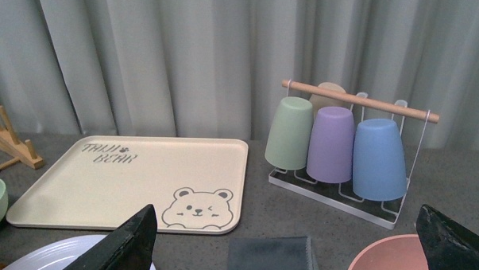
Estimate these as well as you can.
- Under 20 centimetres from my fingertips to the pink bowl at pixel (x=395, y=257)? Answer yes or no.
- No.
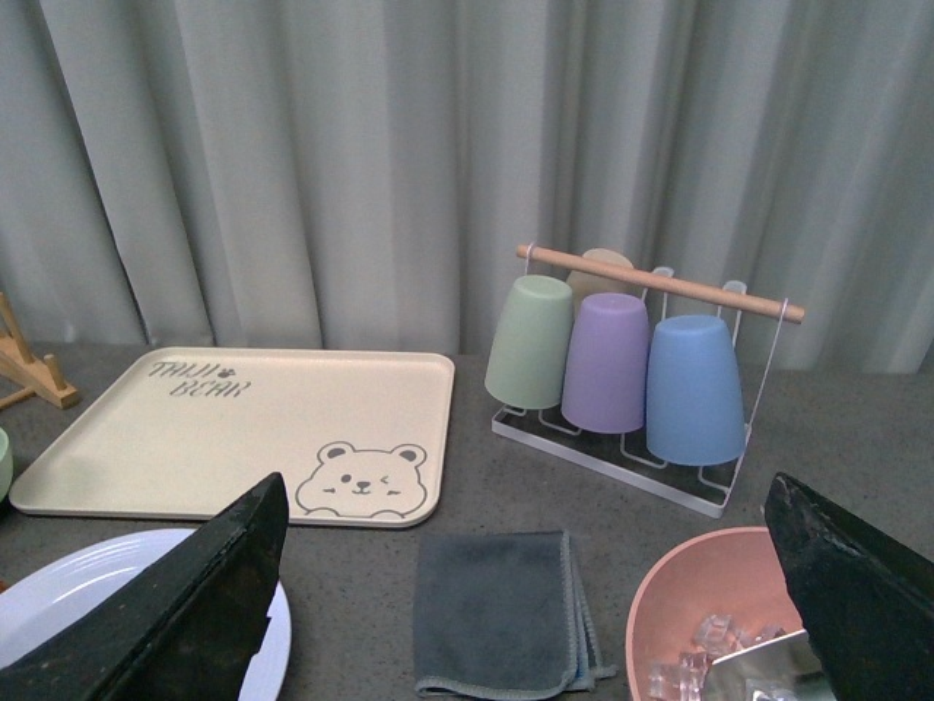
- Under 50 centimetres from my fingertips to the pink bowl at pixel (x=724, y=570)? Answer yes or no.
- Yes.
